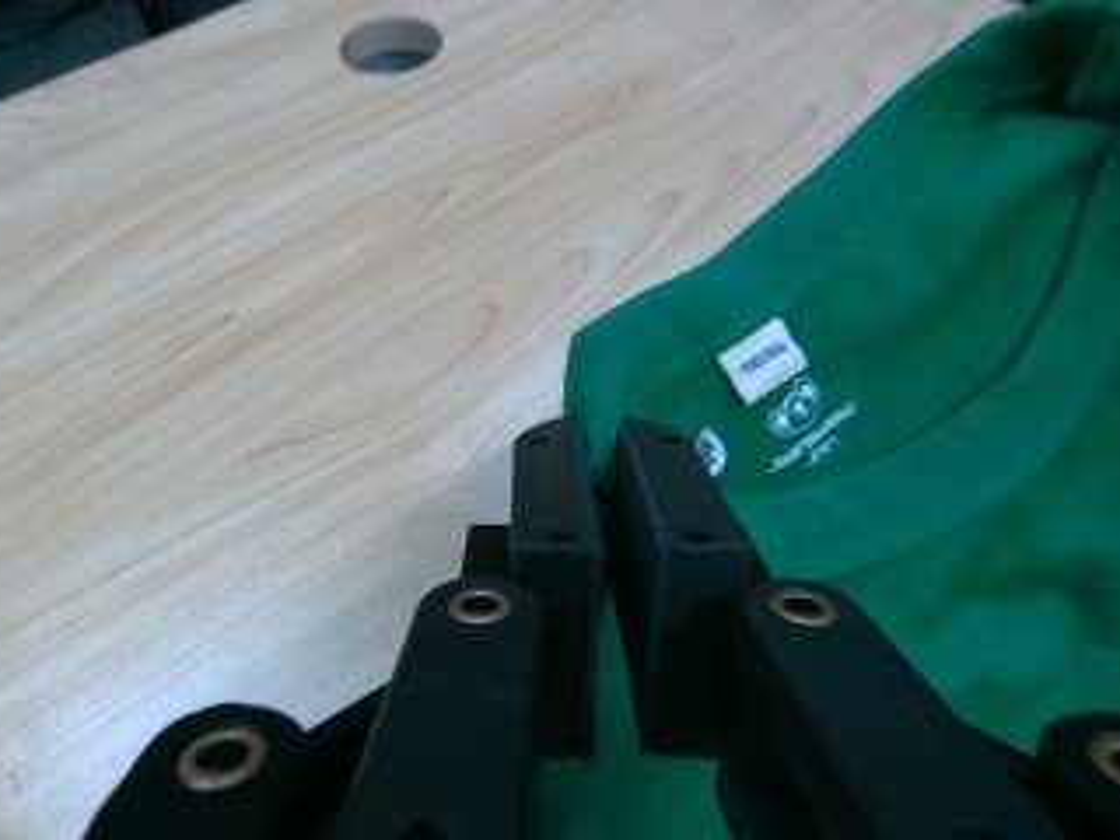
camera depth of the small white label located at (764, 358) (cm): 15
